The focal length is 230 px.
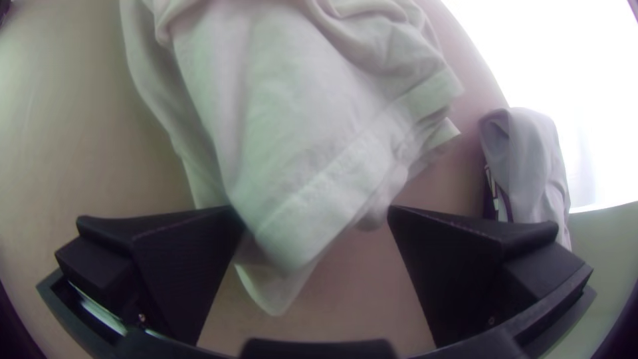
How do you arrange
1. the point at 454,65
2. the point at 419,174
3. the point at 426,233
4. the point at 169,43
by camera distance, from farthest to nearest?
the point at 454,65
the point at 419,174
the point at 169,43
the point at 426,233

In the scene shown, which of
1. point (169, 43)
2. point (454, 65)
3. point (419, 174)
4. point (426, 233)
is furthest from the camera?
point (454, 65)

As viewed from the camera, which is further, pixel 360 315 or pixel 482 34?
pixel 482 34

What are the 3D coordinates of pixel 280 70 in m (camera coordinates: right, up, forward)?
(-0.018, 0.037, 0.098)

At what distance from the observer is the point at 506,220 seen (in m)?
0.15

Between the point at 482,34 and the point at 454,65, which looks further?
the point at 482,34

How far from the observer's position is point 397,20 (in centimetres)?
11.7

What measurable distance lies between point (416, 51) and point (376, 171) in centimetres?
7.2

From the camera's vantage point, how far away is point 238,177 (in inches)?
3.57

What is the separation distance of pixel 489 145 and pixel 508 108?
42 millimetres

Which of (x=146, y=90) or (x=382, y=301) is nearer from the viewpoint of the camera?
(x=146, y=90)

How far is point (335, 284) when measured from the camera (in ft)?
0.42

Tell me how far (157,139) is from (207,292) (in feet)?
0.28

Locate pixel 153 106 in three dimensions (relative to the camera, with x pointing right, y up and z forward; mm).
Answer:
(-89, 25, 97)

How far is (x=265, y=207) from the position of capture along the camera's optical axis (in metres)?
0.09

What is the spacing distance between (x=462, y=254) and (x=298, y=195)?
0.06 m

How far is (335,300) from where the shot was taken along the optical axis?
0.414 feet

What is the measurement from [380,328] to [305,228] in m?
0.13

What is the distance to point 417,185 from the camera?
6.60 inches

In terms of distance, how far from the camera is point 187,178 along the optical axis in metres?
0.10

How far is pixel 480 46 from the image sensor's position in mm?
288

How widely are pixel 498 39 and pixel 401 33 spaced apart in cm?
50.0

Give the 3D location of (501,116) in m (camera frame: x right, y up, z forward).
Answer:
(0.170, 0.034, 0.162)
